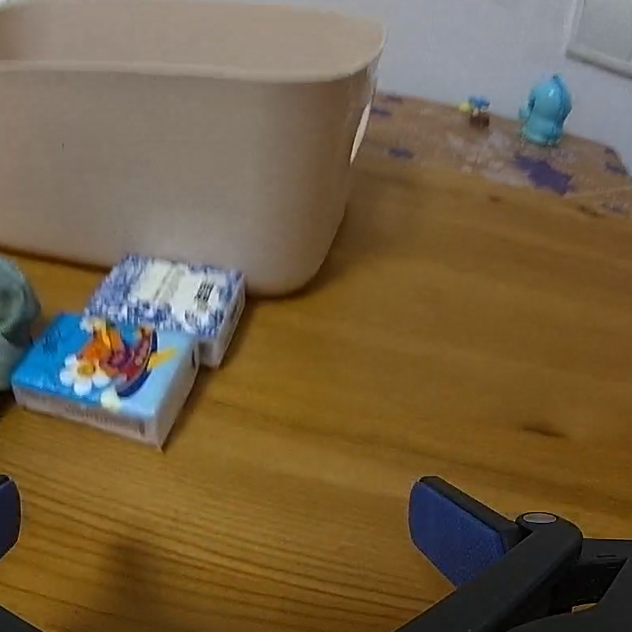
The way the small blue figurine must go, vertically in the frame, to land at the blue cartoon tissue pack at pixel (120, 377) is down.
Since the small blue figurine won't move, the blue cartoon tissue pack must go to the right in the image to meet it.
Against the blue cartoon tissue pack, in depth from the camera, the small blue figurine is farther.
